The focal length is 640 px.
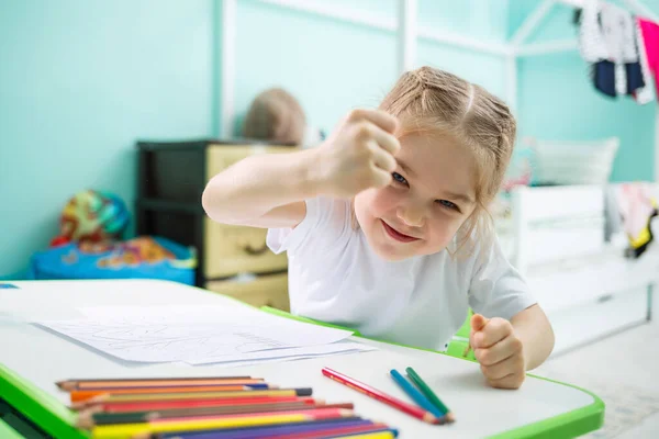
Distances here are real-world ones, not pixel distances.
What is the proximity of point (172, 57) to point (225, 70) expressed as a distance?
7.9 inches

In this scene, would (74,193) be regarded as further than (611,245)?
No

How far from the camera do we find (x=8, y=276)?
1.98m

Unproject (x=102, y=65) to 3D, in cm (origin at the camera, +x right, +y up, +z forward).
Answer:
(-76, 52, 215)

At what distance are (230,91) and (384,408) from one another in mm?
2155

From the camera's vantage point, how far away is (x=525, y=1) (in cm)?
366

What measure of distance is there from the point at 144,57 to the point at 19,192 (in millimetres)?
633

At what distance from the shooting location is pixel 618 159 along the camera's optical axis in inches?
130

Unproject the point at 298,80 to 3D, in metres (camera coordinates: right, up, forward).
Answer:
(-0.13, 0.59, 2.70)

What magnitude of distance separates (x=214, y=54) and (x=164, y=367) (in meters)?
2.14

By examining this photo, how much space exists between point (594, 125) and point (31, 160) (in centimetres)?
273

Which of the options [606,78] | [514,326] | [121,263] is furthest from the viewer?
[606,78]

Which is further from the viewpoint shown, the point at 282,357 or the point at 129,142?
the point at 129,142

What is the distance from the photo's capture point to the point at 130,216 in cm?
221

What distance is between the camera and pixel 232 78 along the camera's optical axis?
96.2 inches

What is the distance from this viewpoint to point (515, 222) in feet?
6.58

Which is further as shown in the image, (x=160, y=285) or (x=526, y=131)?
(x=526, y=131)

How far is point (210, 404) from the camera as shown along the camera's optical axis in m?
0.37

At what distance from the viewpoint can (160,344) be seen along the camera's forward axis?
552 millimetres

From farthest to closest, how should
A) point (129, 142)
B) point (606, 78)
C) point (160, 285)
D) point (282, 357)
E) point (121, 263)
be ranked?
point (606, 78), point (129, 142), point (121, 263), point (160, 285), point (282, 357)

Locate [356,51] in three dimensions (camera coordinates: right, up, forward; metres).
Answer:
(0.12, 0.77, 2.91)

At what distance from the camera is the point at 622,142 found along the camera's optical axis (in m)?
3.28

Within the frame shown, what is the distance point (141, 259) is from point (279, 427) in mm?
1700
